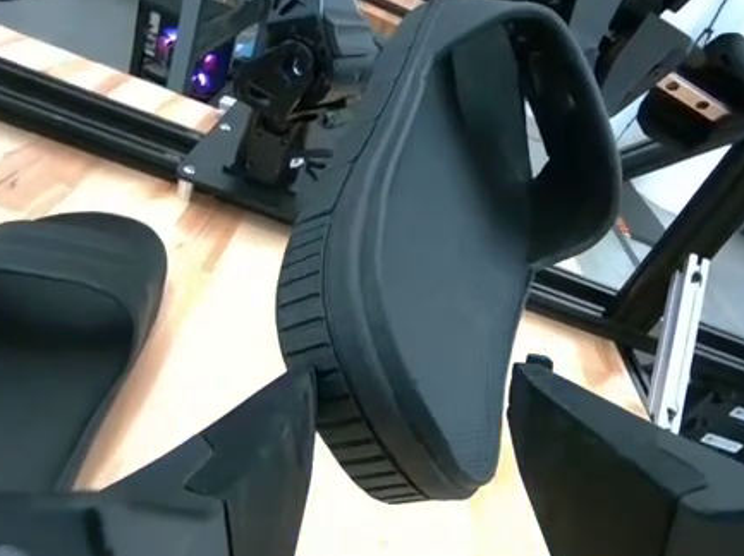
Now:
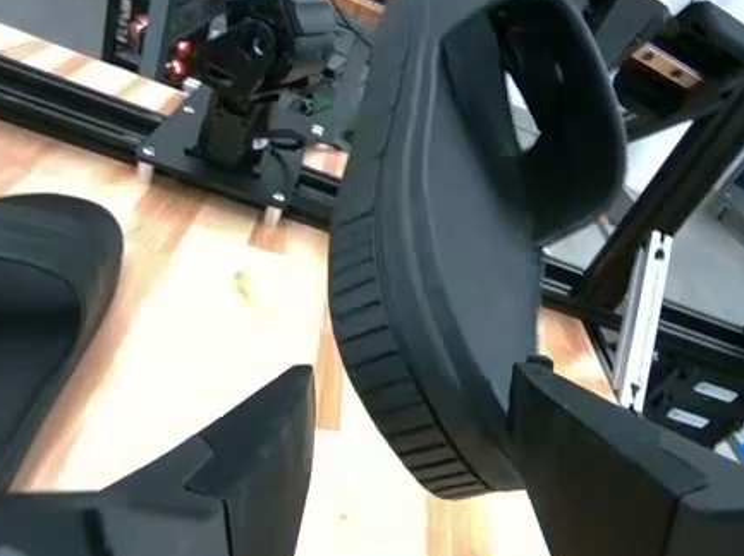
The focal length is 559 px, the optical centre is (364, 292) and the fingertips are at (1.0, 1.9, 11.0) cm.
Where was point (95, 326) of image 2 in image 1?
[142, 344]
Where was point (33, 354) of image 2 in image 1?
[88, 373]
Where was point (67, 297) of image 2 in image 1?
[119, 316]
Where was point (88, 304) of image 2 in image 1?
[139, 323]
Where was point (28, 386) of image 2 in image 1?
[84, 405]
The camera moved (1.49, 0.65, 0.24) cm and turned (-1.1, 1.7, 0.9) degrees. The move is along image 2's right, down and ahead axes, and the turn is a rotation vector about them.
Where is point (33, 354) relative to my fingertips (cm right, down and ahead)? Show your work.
Match in image 1: (88, 373)
Lens distortion: small
Corrected for the turn = (88, 373) rotated by (1.1, -1.7, -0.9) degrees = (69, 368)
Shift in x = 69 − 33 = 36 px
Pixels from centre = 69 − 364 = -295 px
Depth = (focal length × move right − pixels from centre × move ahead) / shift = (559 × 1.49 − (-295) × 0.24) / 36 = (832.91 − (-70.8)) / 36 = 903.71 / 36 = 25.1 cm
Right of the camera = (x − centre x) × depth / focal length = (33 − 364) × 25.1 / 559 = -14.9 cm
Down from the camera = (y − centre y) × depth / focal length = (354 − 292) × 25.1 / 559 = 2.8 cm
From the fingertips = (right, down, depth) − fingertips = (-14.9, 2.8, 25.1) − (1.0, 1.9, 11.0) = (-15.9, 0.9, 14.1) cm
If I closed now, would that point be between the fingertips? no
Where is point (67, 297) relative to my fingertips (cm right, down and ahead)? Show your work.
Match in image 1: (119, 316)
Lens distortion: small
Corrected for the turn = (119, 316) rotated by (1.1, -1.7, -0.9) degrees = (99, 310)
Shift in x = 99 − 67 = 32 px
Pixels from centre = 99 − 364 = -265 px
Depth = (focal length × move right − pixels from centre × move ahead) / shift = (559 × 1.49 − (-265) × 0.24) / 32 = (832.91 − (-63.6)) / 32 = 896.51 / 32 = 28.0 cm
Right of the camera = (x − centre x) × depth / focal length = (67 − 364) × 28.0 / 559 = -14.9 cm
Down from the camera = (y − centre y) × depth / focal length = (297 − 292) × 28.0 / 559 = 0.3 cm
From the fingertips = (right, down, depth) − fingertips = (-14.9, 0.3, 28.0) − (1.0, 1.9, 11.0) = (-15.9, -1.6, 17.0) cm
If I closed now, would that point be between the fingertips? no
